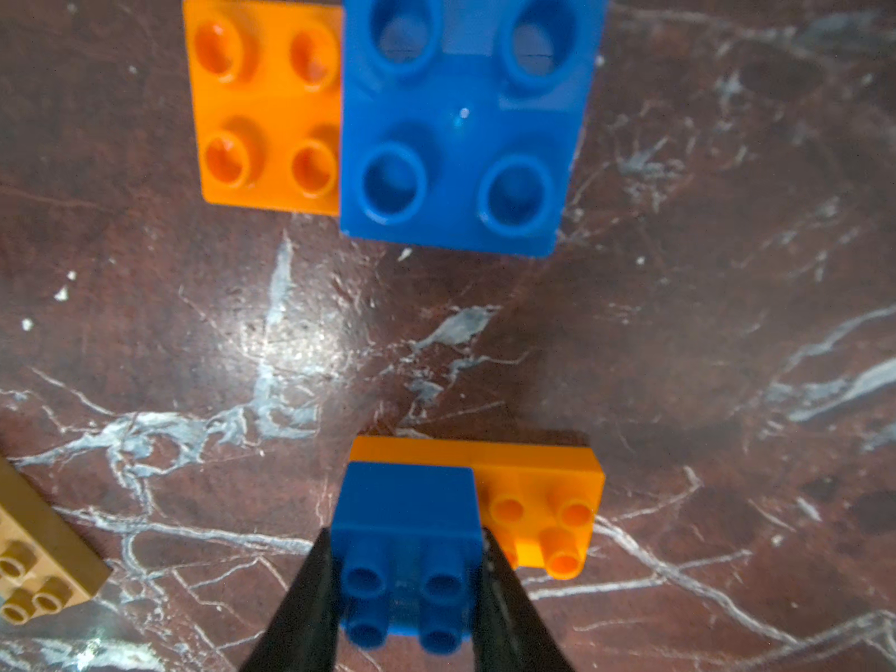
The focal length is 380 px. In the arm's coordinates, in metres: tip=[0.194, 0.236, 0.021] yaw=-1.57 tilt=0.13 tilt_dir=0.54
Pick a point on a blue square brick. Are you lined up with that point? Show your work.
Blue square brick: pixel (407, 501)
Spot straight below the gripper: (405, 545)
Gap right in the image ≈ 0.000 m
Gap up in the image ≈ 0.017 m
Image right, in the arm's axes = (cos(yaw), sin(yaw)) = (cos(-1.57), sin(-1.57)) = (0.001, -1.000)
Image up, in the arm's axes = (-sin(yaw), cos(yaw)) = (1.000, 0.001)
Move = gap right × image right + gap up × image up = 0.000 × (0.001, -1.000) + 0.017 × (1.000, 0.001) = (0.017, 0.000) m
Goal = tip + move = (0.194, 0.236) + (0.017, 0.000) = (0.211, 0.236) m
Length of the move = √(0.017² + 0.000²) = 0.017 m
Lined up (within 0.02 m)? 0.017 < 0.02, so yes
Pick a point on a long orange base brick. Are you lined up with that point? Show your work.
Long orange base brick: pixel (537, 483)
Spot straight below the gripper: (405, 545)
Gap right in the image ≈ 0.032 m
Gap up in the image ≈ 0.014 m
Image right, in the arm's axes = (cos(yaw), sin(yaw)) = (cos(-1.57), sin(-1.57)) = (0.001, -1.000)
Image up, in the arm's axes = (-sin(yaw), cos(yaw)) = (1.000, 0.001)
Move = gap right × image right + gap up × image up = 0.032 × (0.001, -1.000) + 0.014 × (1.000, 0.001) = (0.014, -0.032) m
Goal = tip + move = (0.194, 0.236) + (0.014, -0.032) = (0.208, 0.204) m
Length of the move = √(0.014² + (-0.032)²) = 0.035 m
Lined up (within 0.02 m)? 0.035 ≥ 0.02, so no
